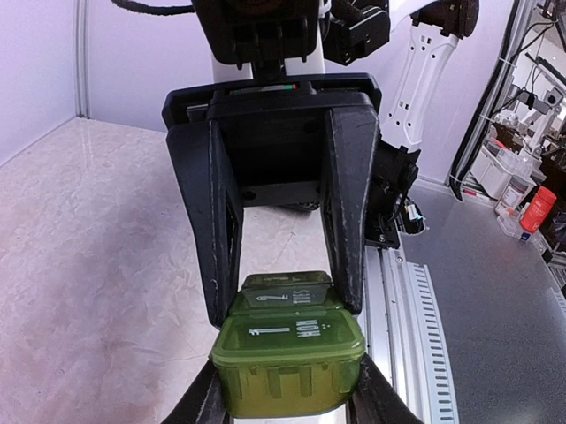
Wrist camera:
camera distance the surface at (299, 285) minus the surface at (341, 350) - 4.6 cm
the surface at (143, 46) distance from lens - 62.8 cm
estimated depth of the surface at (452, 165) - 71.0 cm
